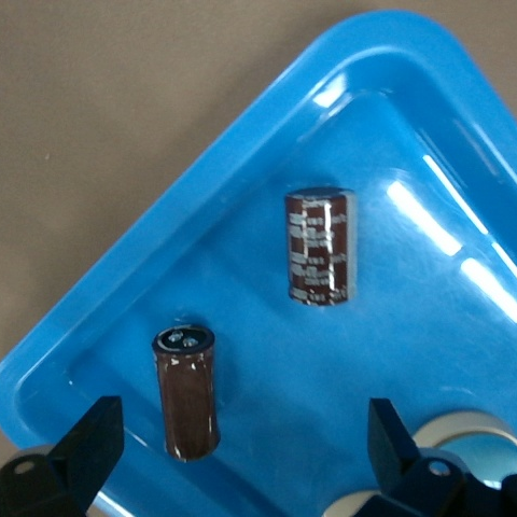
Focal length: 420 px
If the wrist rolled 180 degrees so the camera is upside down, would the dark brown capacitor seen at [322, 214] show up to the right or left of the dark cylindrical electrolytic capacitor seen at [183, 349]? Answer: Left.
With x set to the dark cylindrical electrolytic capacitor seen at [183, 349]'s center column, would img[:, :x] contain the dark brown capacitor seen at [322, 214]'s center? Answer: No.
